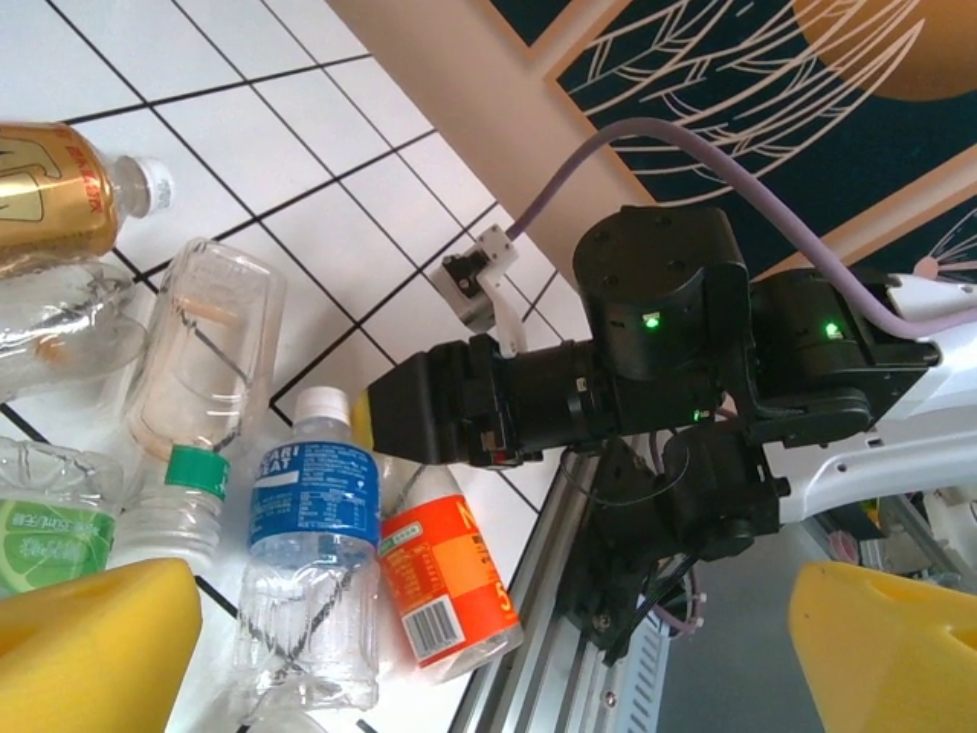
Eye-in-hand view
(1) If the hand keeps moving straight where it points, how far until the fingertips are level with the brown-label bottle @ (58,217)? Measure in cm. Leave out the unit.
Solution: 20.0
(2) Up-down offset from the TCP line to the orange-label bottle @ (452,602), per the wrist camera? Measure in cm.
Solution: down by 16.9
(3) For alignment with the brown-label bottle @ (58,217), would you move the gripper left or right?
Solution: left
(4) How far is the blue-labelled bottle @ (296,500) from where the fingertips are? Measure in cm. Leave out the unit.
Solution: 21.1
(5) remaining TCP advance to the orange-label bottle @ (452,602)? Measure in cm. Leave out the unit.
Solution: 15.2
(6) By how much, and which way, is the orange-label bottle @ (452,602) off to the side of the gripper? Measure in cm.
Solution: left by 1.9
